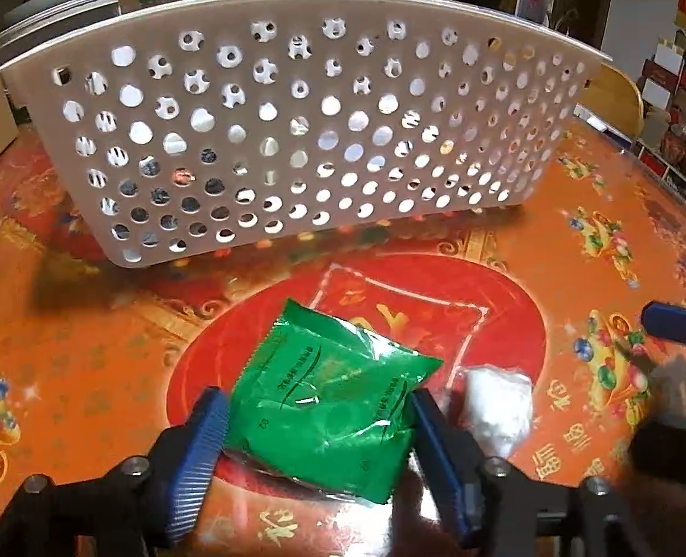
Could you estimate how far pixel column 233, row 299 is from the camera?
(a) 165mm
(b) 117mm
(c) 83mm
a
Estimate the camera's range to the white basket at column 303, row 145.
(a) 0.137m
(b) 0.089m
a
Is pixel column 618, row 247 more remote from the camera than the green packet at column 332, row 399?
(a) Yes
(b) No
a
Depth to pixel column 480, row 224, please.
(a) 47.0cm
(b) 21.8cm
b
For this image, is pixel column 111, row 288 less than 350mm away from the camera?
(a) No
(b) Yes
b
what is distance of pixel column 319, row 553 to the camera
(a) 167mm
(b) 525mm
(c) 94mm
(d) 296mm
c
